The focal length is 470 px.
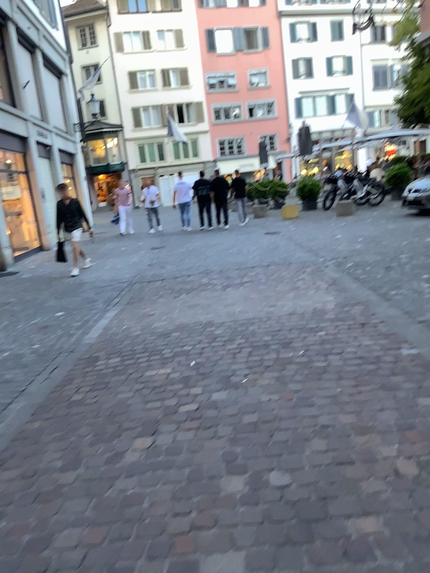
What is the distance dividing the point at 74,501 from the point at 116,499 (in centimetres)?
19

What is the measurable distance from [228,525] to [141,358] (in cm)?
214

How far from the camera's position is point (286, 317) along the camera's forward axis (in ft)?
14.2

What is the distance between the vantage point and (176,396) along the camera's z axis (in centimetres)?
294

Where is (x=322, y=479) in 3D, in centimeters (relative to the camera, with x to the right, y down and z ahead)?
(44, 81, 194)

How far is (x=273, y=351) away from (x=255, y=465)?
148 centimetres

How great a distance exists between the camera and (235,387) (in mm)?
2961

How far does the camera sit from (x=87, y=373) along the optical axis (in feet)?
11.8

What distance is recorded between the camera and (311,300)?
16.0 feet

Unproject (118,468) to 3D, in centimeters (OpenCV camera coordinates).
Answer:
(-45, 88, 222)

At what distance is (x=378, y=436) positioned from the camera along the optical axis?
2207 mm

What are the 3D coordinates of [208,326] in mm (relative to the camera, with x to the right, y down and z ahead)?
(-52, 427, 4344)

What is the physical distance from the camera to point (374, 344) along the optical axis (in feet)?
11.4

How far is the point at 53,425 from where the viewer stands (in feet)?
9.20

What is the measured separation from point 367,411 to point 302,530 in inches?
37.2

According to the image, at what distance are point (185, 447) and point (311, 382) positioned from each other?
3.13 ft

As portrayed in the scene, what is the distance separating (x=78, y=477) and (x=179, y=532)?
68 cm

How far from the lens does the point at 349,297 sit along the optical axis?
486cm
